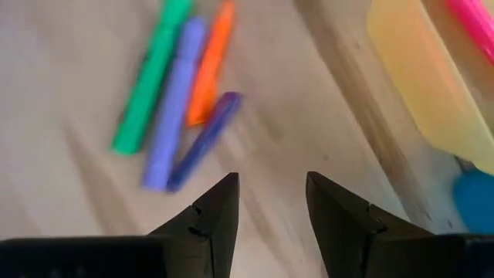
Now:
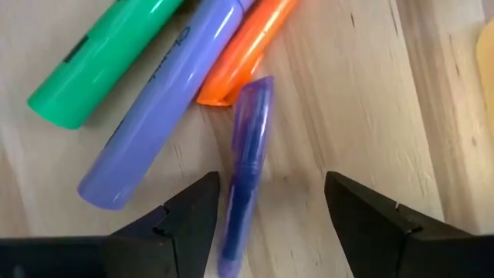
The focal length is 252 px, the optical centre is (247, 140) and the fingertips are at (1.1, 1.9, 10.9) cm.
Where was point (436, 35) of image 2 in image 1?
[334, 27]
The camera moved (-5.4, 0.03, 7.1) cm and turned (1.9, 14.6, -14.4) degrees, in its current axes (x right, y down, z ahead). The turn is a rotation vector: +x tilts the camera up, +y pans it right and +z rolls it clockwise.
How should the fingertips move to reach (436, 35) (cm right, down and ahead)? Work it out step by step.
In image 1: (334, 27)
Lens distortion: small
Corrected for the turn = (334, 27) rotated by (-1.9, -14.6, 14.4) degrees = (289, 59)
Parallax in x = 289 - 436 = -147 px
Pixels from centre = 289 - 247 = 42 px
Depth = (focal length · move right - pixels from centre · move ahead) / parallax = (252 · (-5.4) - 42 · 7.1) / (-147) = (-1360.8 - 298.2) / (-147) = -1659 / (-147) = 11.3 cm
Right of the camera ≈ 8.6 cm
Down from the camera ≈ -4.8 cm
Offset = (right, down, depth) - fingertips = (8.6, -4.8, 11.3) - (1.1, 1.9, 10.9) = (7.5, -6.7, 0.4) cm
Is that point where the fingertips would close? no
